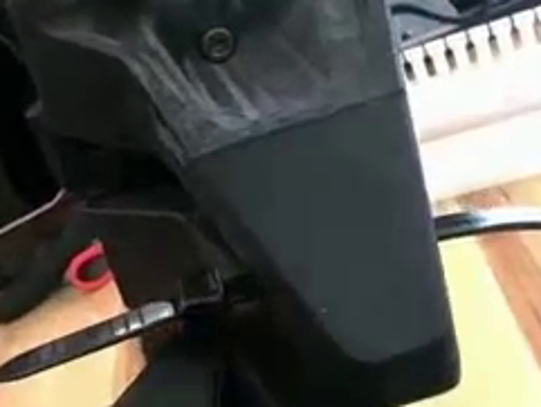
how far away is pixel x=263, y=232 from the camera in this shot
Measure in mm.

94 mm

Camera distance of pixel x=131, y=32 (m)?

0.112 m

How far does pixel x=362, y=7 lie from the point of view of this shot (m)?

0.112 m

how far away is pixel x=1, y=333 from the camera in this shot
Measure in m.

0.540 m

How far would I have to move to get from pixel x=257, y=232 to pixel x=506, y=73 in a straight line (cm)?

45.0 cm

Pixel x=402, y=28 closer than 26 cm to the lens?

no

